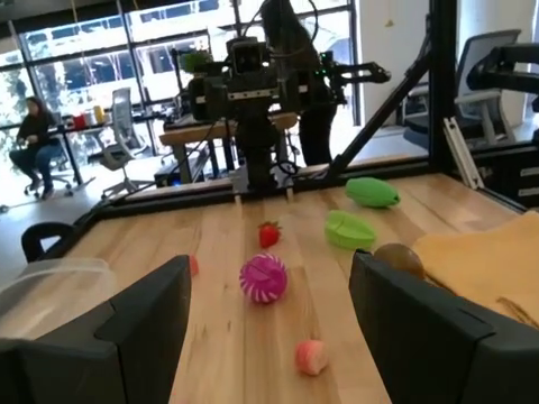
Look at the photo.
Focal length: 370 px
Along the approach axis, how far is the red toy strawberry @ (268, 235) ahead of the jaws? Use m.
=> around 0.403m
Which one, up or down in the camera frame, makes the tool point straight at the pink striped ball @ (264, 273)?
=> down
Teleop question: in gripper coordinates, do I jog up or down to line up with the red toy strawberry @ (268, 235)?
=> down
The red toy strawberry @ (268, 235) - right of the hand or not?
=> yes
